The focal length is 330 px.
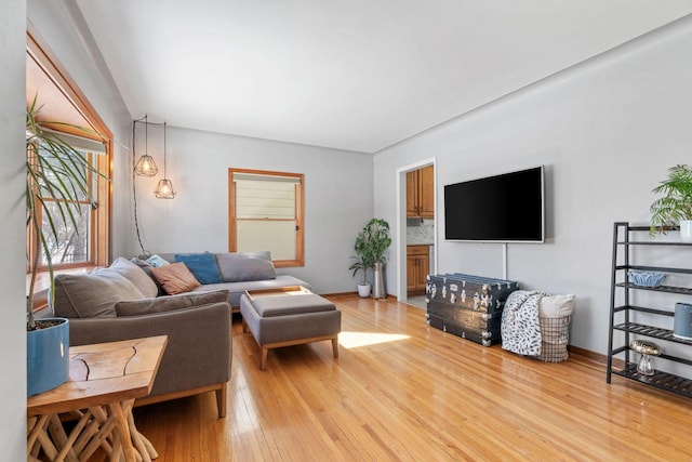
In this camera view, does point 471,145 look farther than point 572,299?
Yes

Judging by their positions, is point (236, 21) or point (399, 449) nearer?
point (399, 449)

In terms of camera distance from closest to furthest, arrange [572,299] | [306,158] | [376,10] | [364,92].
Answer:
[376,10] → [572,299] → [364,92] → [306,158]

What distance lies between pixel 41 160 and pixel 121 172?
3.23m

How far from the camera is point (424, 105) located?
3.74 m

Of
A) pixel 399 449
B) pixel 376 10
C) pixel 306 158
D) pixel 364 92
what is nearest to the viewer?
pixel 399 449

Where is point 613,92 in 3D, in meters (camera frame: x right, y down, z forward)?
(2.20, -1.14, 2.69)

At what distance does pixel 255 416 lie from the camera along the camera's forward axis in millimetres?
1984

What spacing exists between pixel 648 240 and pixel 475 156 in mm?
1913

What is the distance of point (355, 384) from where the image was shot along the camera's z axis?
2.40 metres

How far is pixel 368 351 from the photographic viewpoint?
3092mm

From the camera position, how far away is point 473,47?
2559 millimetres

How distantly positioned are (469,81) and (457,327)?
2490 millimetres

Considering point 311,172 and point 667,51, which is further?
point 311,172

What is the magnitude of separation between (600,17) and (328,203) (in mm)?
4122

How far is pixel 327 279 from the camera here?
562cm

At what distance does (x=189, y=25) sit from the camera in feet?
7.55

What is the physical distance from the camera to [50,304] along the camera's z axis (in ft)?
5.60

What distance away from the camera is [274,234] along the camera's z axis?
17.4ft

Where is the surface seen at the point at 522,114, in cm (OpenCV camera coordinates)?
(184, -122, 340)

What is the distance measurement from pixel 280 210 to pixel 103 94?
9.06 ft

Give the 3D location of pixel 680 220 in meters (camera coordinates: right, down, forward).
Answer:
(2.18, -0.07, 2.13)

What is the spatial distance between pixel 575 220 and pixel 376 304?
9.62 feet
